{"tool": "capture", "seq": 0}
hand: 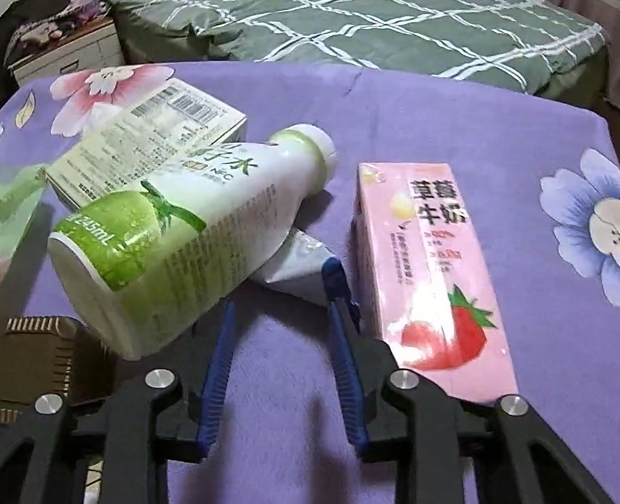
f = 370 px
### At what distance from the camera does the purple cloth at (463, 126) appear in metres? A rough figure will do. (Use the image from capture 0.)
About 0.24 m.

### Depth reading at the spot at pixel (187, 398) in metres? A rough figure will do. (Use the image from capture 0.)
About 0.08 m.

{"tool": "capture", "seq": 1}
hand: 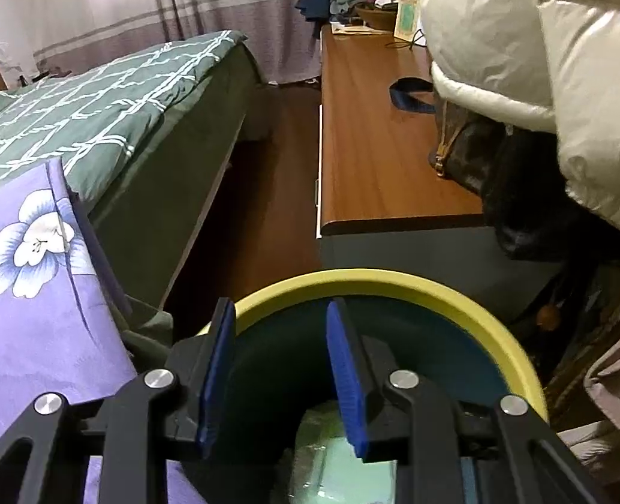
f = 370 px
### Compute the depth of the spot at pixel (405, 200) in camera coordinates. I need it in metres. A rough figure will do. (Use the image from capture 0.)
About 0.16 m.

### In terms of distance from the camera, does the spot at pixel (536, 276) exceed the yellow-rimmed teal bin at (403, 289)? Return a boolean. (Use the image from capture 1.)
True

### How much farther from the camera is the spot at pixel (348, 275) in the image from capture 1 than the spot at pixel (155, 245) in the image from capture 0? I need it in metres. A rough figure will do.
0.16 m.

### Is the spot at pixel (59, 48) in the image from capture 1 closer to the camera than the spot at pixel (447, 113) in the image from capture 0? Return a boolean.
False

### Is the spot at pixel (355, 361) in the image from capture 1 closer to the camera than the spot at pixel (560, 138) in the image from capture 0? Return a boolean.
True

